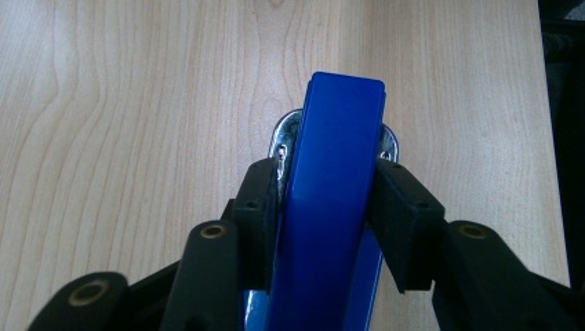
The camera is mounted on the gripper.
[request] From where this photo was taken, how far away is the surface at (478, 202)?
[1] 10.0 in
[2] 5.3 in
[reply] [2]
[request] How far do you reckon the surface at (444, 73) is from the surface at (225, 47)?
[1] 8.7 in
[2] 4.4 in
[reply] [2]
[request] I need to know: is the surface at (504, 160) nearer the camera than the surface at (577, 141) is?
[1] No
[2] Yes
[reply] [2]
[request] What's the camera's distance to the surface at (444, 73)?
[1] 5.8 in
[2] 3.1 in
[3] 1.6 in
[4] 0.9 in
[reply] [1]
